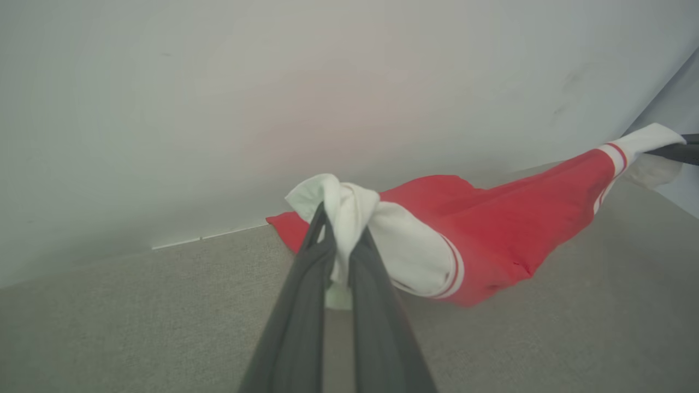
How far away does the pale wall located at x=328, y=98 sit from the point where this was shot? Answer in centimeters. Just the number.
41
How far away does pixel x=122, y=126 sit from the point where this was shot? Answer in centimeters. Just the number.
35
How far away does pixel x=492, y=305 sit from the point where this was shot? Answer in centimeters. Just the number.
29
